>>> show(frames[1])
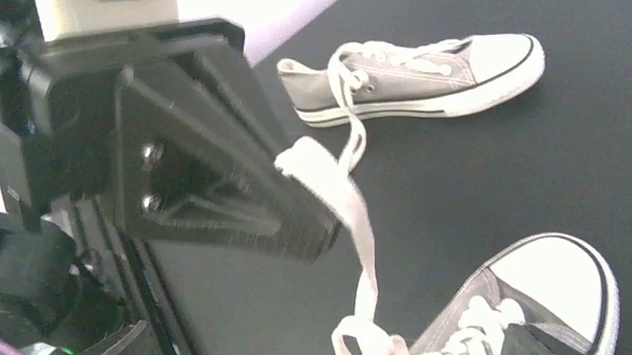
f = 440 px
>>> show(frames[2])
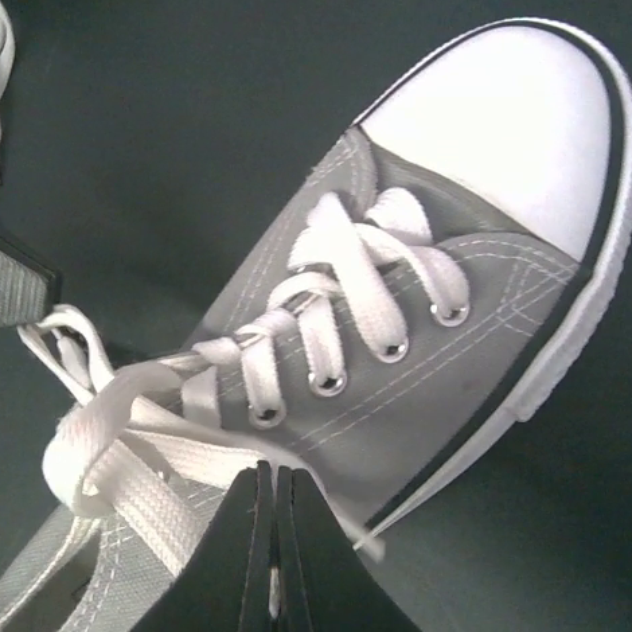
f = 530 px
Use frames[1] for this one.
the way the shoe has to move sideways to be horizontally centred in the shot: left.
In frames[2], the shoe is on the right.
